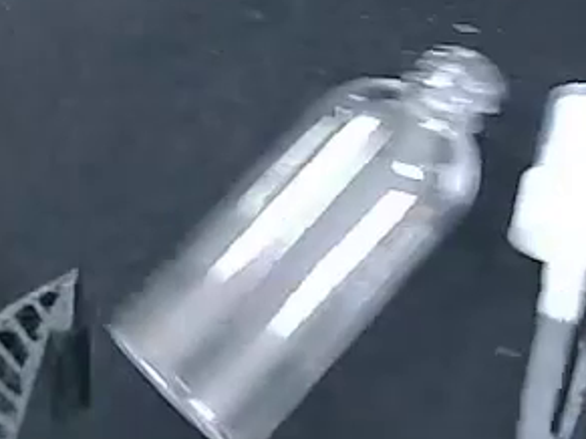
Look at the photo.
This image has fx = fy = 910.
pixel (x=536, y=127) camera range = 25.2 cm
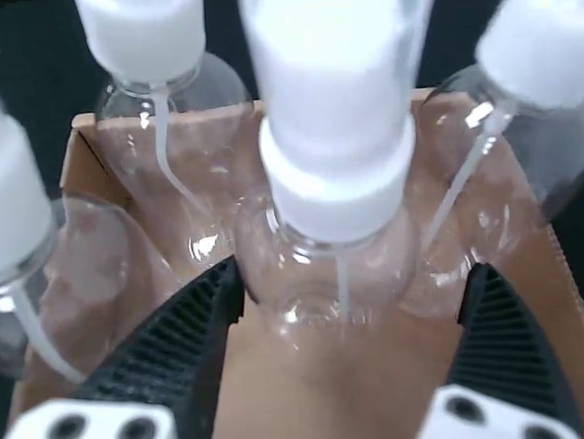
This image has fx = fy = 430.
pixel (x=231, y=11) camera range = 25.7 cm
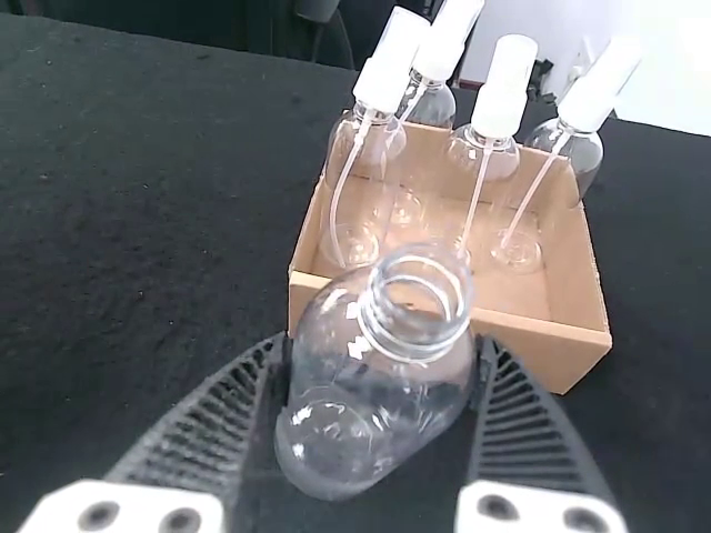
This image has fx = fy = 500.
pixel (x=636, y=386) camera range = 27.4 cm
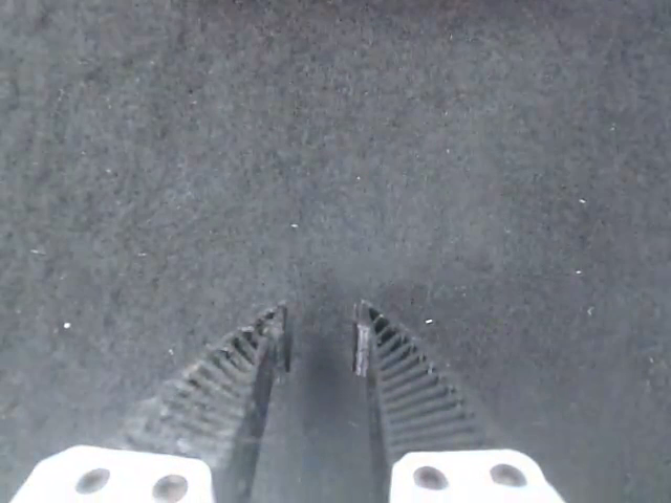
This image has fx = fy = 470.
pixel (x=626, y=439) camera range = 14.3 cm
